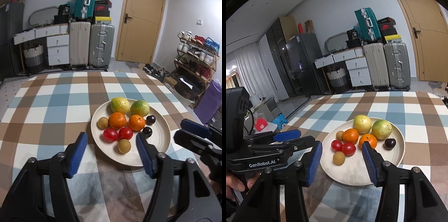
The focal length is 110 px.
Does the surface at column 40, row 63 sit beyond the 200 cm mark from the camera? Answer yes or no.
No.
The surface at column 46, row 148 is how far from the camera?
Around 19.0 cm.
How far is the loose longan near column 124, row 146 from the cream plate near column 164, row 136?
Approximately 12.1 cm.
